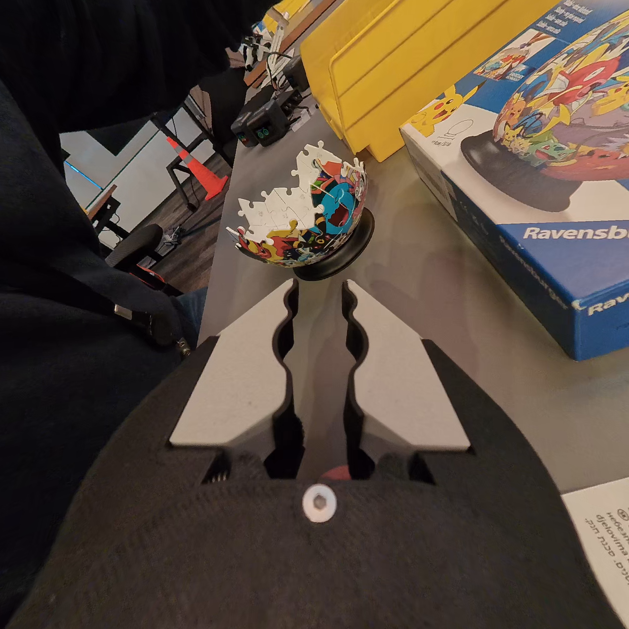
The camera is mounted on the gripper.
Q: Has the half-built puzzle ball at (302, 218) got more than 300 mm of space between it and the camera?
A: No
Q: how much further is the spot at (173, 137) than the spot at (472, 442) from the cam
A: 2937 mm, approximately.
Q: Estimate the extra distance from the camera to the spot at (144, 348) compared with the spot at (348, 273).
A: 47 mm, approximately.
Q: Can you tell how far the spot at (384, 78) is from the camera?
A: Maybe 242 mm.
Q: Could you check which is nearer to the camera, the spot at (286, 70) or the spot at (207, 100)?
A: The spot at (286, 70), I think.
Q: How far off is the spot at (286, 70) from the half-built puzzle ball at (302, 218)?
A: roughly 750 mm
